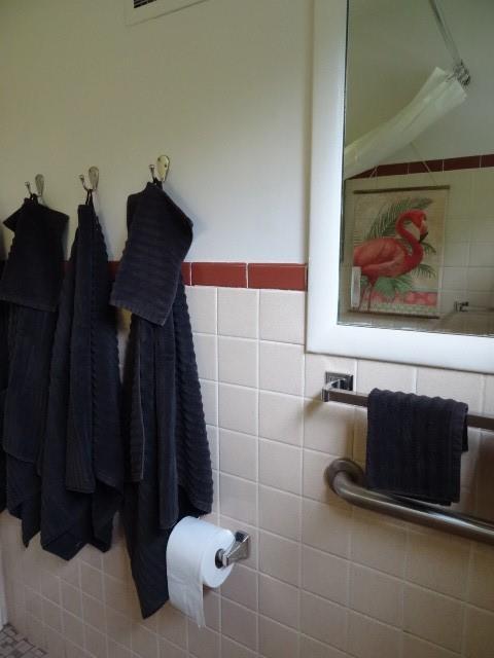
| deeper object, the navy towel on towel bar seen at (416, 445) vs the dark gray hanging towel seen at (161, 391) | The dark gray hanging towel |
| the navy towel on towel bar seen at (416, 445) real width | 20cm |
| the toilet paper roll camera distance | 121cm |
| the navy towel hanging on hook seen at (84, 405) depth value | 130cm |
